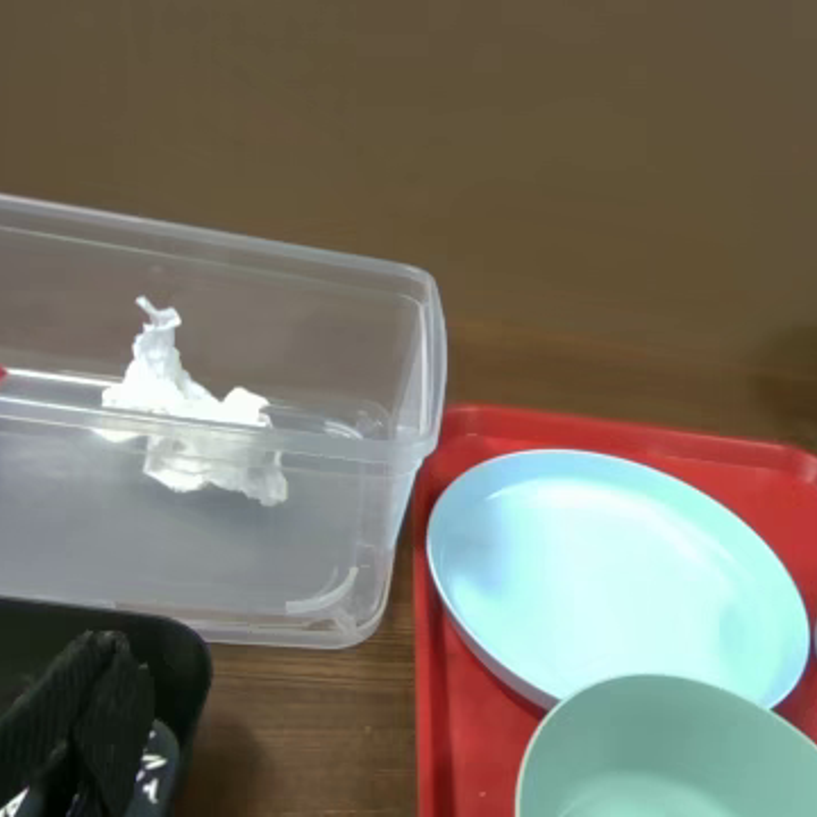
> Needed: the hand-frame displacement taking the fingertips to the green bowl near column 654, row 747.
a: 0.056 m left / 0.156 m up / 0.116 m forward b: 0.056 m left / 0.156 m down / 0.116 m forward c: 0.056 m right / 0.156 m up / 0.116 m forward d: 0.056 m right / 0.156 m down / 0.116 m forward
d
